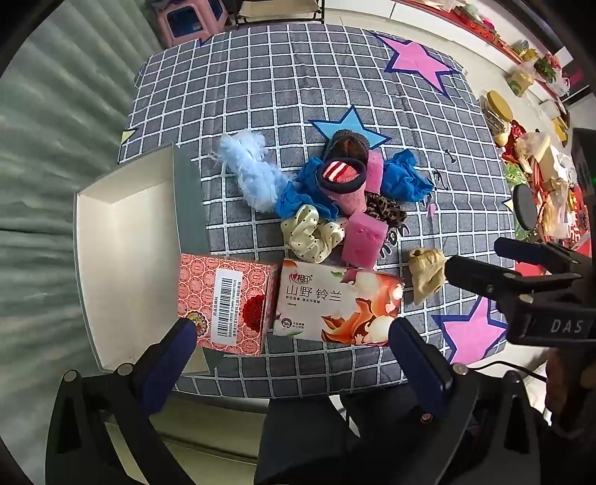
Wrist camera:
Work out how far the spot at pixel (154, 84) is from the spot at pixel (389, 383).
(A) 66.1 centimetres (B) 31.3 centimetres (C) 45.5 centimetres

A

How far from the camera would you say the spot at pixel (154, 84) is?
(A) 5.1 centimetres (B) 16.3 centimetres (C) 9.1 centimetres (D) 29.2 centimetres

D

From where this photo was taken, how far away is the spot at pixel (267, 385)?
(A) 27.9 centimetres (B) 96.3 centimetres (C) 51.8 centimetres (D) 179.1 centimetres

A

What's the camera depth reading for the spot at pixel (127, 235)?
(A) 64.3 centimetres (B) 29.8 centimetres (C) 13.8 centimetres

B

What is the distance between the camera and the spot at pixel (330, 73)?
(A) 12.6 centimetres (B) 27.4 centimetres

B

